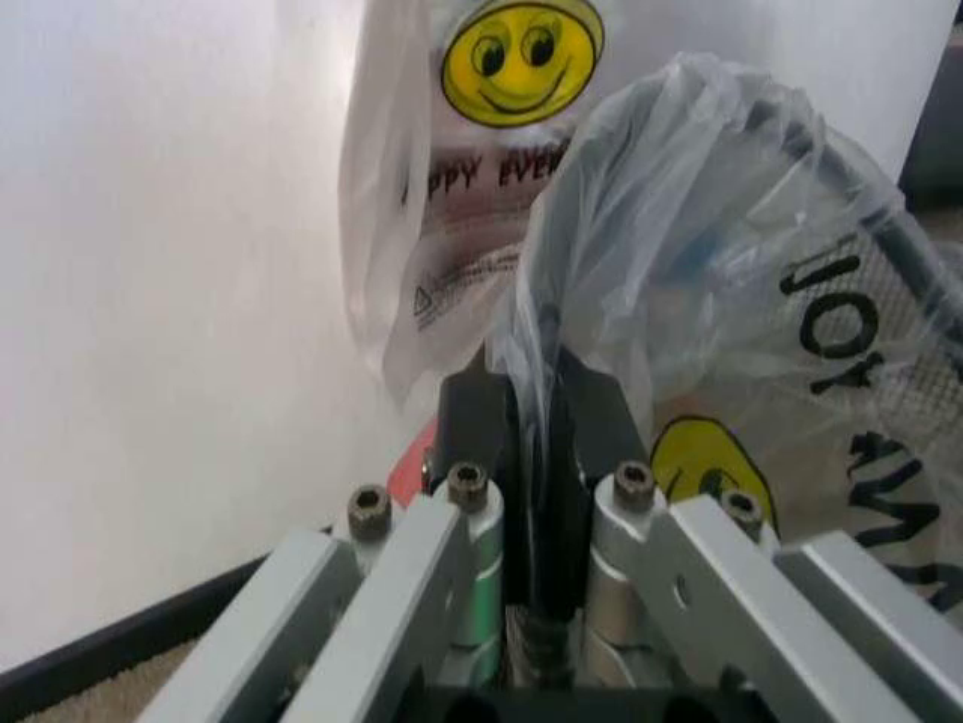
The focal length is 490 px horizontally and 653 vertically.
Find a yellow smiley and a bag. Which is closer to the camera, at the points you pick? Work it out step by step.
Yellow smiley: pixel (519, 61), depth ≈ 34.1 cm
Bag: pixel (719, 255), depth ≈ 17.8 cm
Comparison: 17.8 < 34.1
Answer: bag
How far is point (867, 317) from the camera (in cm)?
19.4
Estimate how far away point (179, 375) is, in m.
0.39
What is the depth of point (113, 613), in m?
0.46
